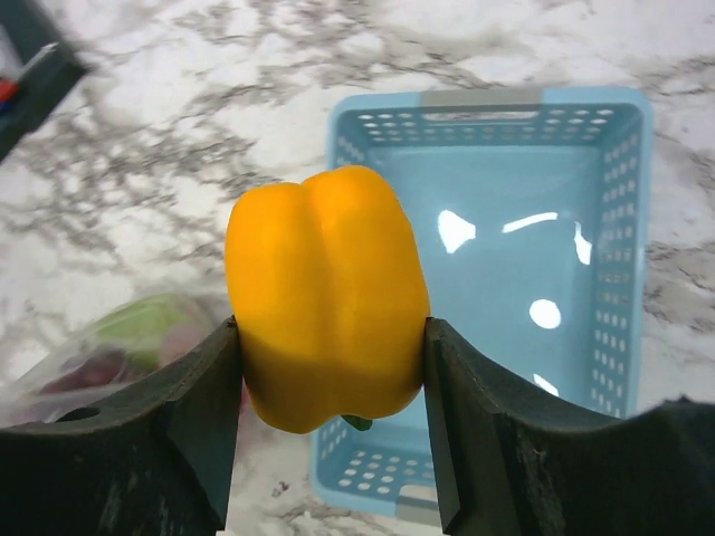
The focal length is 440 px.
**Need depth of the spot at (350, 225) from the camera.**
approx. 12.8 centimeters

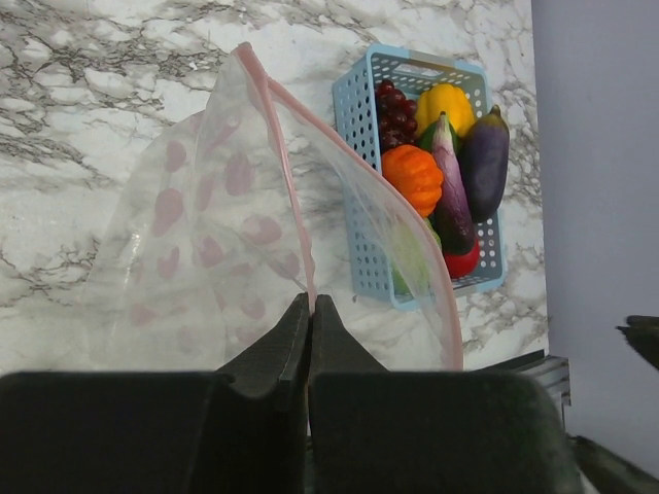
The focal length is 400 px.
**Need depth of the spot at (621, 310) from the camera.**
approx. 69.5 centimeters

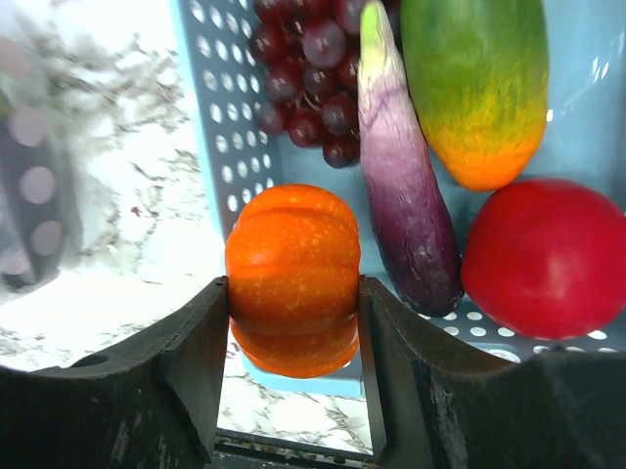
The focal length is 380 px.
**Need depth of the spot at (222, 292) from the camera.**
approx. 13.1 centimeters

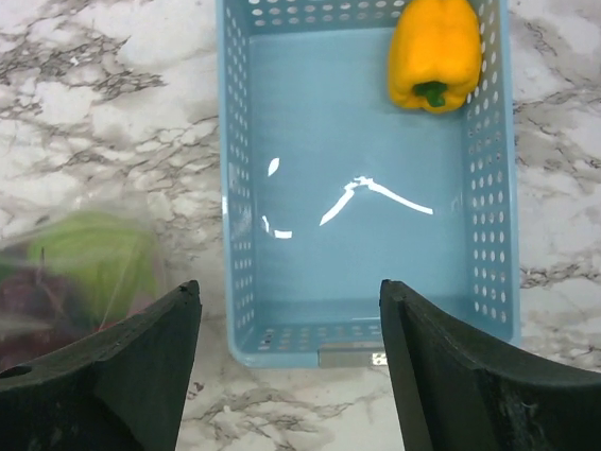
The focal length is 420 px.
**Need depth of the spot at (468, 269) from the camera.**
approx. 36.8 centimeters

